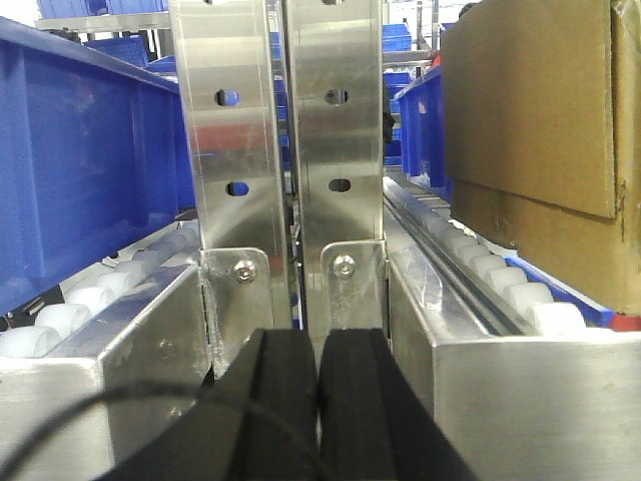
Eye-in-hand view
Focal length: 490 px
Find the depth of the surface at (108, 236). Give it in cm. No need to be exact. 42
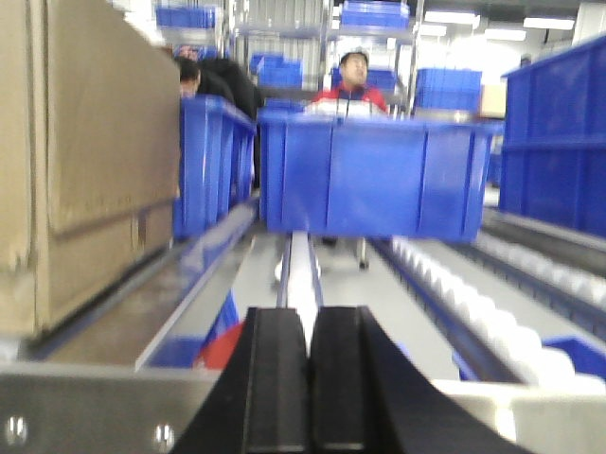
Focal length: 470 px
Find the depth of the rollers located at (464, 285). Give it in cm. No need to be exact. 44
